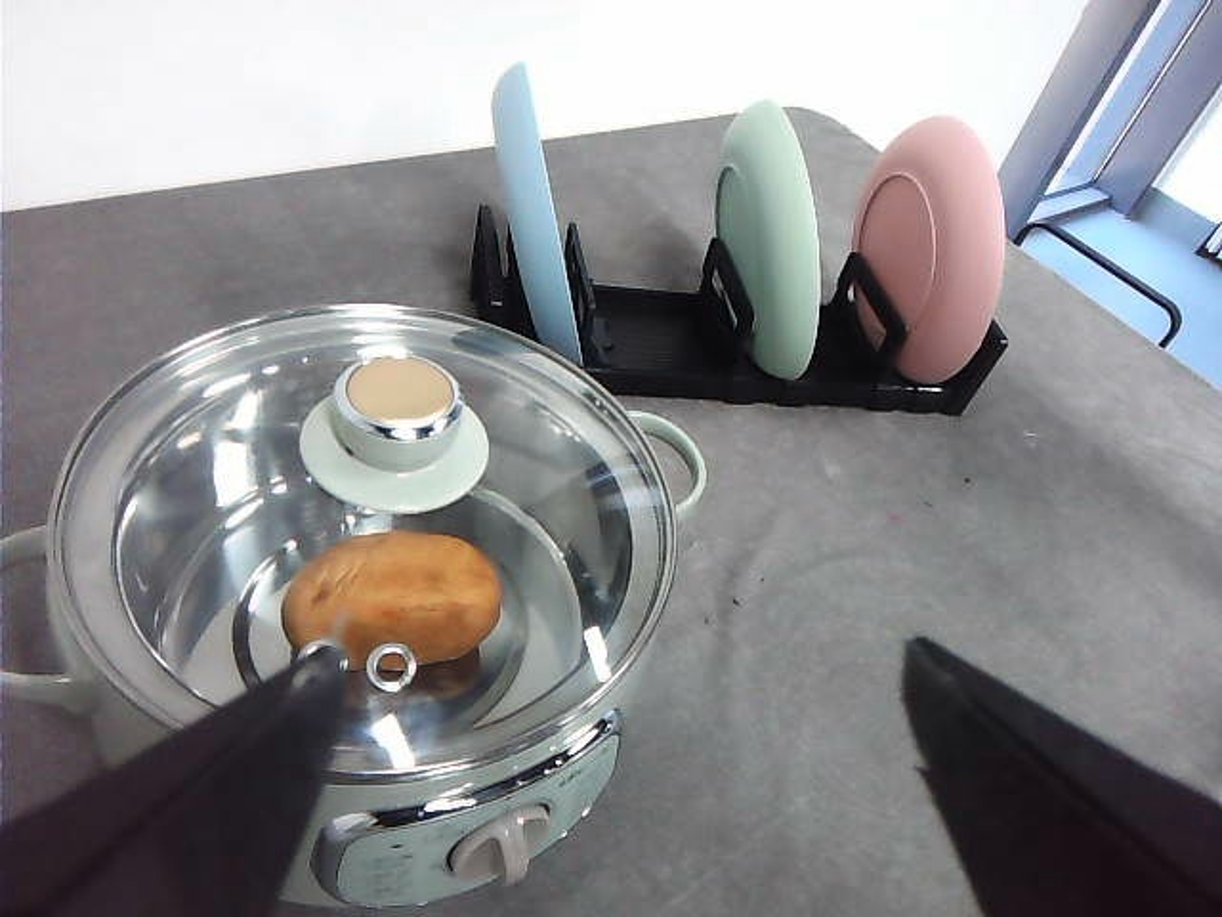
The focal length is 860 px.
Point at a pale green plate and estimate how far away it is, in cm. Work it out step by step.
Pixel: (766, 201)
Edge pixels: (749, 107), (788, 379)
Size in the image = √((788 - 749)² + (379 - 107)²) = 275 px
True size ≈ 19.7 cm
Distance = focal length × true size / size in the image = 860 × 19.7 / 275 = 61.6 cm
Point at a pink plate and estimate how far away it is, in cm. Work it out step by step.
Pixel: (930, 218)
Edge pixels: (897, 136), (975, 352)
Size in the image = √((975 - 897)² + (352 - 136)²) = 230 px
True size ≈ 17.8 cm
Distance = focal length × true size / size in the image = 860 × 17.8 / 230 = 66.6 cm
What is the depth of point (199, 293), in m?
0.626
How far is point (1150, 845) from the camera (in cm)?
7.6
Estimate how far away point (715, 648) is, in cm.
51.4
